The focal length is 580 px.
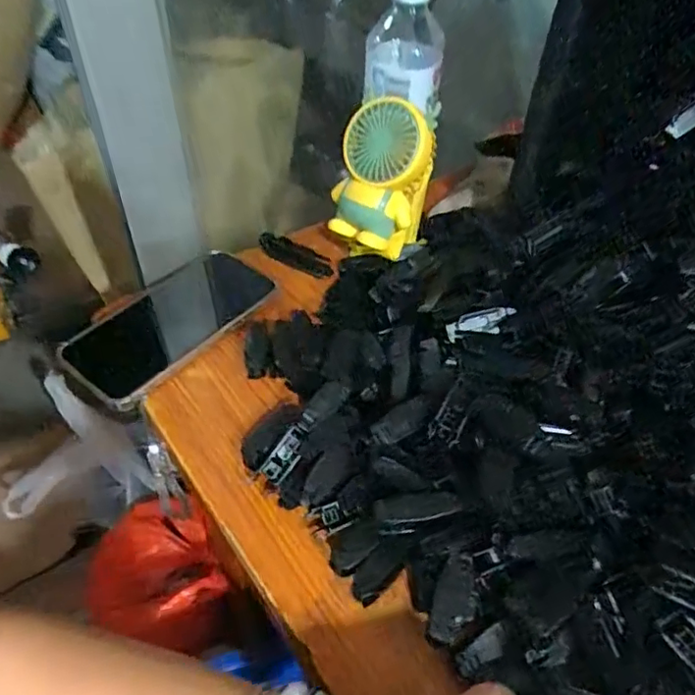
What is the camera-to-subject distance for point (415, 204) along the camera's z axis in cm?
48.0

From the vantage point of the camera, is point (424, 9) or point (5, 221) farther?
point (5, 221)

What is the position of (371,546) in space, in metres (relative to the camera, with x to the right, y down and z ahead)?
(0.014, 0.114, 0.332)

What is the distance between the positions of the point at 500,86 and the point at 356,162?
0.940 meters

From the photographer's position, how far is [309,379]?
0.433m

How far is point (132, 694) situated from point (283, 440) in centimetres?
16.0

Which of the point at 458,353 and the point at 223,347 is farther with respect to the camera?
the point at 223,347

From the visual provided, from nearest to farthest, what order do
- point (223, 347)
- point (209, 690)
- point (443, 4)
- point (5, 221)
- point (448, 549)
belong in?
point (209, 690), point (448, 549), point (223, 347), point (443, 4), point (5, 221)

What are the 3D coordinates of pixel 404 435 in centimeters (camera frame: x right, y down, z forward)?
(3.5, 5.4, 35.3)

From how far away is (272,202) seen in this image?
3.347ft

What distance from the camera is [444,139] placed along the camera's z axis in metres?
1.360

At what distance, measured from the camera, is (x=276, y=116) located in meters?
0.820

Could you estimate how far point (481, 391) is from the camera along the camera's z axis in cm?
35.0

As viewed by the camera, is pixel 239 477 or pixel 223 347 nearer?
pixel 239 477

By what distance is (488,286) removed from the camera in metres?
0.415

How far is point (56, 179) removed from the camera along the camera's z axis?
0.580 metres

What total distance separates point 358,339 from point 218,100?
0.470m

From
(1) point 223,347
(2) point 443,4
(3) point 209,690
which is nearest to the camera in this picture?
(3) point 209,690

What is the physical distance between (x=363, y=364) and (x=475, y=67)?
979mm

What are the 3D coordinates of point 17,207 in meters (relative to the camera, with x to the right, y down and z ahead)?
(-0.834, -0.353, 1.460)

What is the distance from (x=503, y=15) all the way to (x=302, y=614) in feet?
3.656

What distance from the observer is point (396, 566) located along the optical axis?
12.70 inches

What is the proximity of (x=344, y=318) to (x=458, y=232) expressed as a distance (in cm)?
13.1
